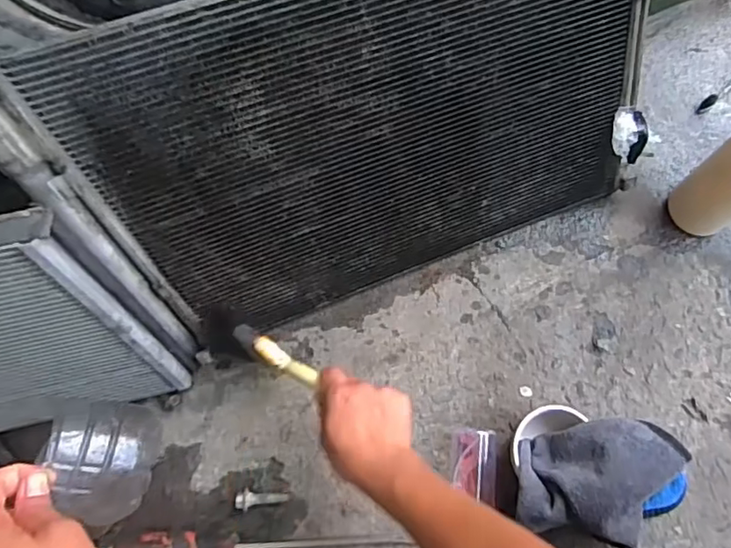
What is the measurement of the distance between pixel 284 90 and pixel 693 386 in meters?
0.567

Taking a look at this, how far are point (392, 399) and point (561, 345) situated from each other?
0.252 meters

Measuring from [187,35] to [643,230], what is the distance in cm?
57.8

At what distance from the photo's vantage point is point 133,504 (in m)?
0.413

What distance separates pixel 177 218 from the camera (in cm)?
55.4

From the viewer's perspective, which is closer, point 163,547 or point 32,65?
point 32,65

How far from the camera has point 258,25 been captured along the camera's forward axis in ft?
1.442

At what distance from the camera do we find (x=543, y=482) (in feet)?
1.813

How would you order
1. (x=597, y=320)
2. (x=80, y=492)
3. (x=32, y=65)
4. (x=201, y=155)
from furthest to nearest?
(x=597, y=320), (x=201, y=155), (x=32, y=65), (x=80, y=492)

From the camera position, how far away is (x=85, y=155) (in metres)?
0.484

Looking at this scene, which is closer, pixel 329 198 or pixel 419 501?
pixel 419 501

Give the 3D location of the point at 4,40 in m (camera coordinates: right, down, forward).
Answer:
(-0.304, -0.202, 0.512)

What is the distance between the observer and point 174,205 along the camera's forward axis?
1.782ft

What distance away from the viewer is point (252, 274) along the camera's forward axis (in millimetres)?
633

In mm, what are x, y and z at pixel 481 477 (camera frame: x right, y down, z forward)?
(129, 218, 611)

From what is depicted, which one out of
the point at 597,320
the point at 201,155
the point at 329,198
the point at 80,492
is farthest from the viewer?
the point at 597,320

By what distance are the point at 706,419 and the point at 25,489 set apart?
2.121 feet

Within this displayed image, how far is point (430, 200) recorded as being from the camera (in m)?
0.628

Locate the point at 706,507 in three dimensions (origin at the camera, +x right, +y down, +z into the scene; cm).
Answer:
(38.1, 26.0, 59.4)

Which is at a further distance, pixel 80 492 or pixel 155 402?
pixel 155 402

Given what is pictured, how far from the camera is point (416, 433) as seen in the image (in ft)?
2.155

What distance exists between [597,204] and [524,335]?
8.13 inches

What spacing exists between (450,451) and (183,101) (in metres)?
0.443
